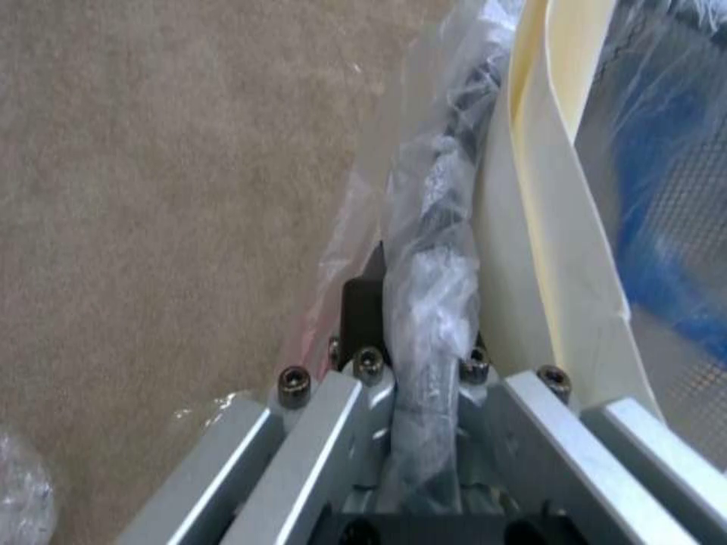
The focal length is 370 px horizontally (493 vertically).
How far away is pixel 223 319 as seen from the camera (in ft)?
1.499

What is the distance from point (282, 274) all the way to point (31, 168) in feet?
0.975

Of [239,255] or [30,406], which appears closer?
[30,406]

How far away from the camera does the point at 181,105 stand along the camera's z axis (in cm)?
53.0

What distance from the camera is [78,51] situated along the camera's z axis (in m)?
0.496

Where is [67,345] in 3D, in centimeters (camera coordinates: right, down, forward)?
(-30.7, 5.8, 38.1)

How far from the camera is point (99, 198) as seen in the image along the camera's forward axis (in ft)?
1.446

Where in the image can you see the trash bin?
[431, 250]

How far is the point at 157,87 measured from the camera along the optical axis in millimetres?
524

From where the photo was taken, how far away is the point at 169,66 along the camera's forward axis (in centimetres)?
54.6

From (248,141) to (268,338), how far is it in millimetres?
234

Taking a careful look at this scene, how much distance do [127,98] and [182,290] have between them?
0.225 m

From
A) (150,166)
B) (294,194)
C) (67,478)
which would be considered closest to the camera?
(67,478)

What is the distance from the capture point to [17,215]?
0.400m

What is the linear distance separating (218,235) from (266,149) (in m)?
0.137

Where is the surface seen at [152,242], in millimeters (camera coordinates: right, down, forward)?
(-256, -27, 450)

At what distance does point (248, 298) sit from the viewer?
0.479 meters

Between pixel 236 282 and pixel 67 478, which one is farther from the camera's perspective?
pixel 236 282
